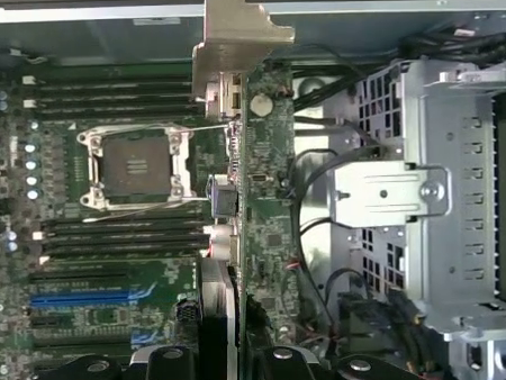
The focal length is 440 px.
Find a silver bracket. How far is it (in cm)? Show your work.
Position in the image: (373, 192)
Edges: (328, 194), (448, 194)
Apparent size = 448 - 328 = 120 px
Physical size: about 8.9 cm
Depth = focal length * physical size / apparent size = 440 * 8.9 / 120 = 32.6 cm
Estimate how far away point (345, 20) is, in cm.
27.5
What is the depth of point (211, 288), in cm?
14.2
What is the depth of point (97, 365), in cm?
9.8
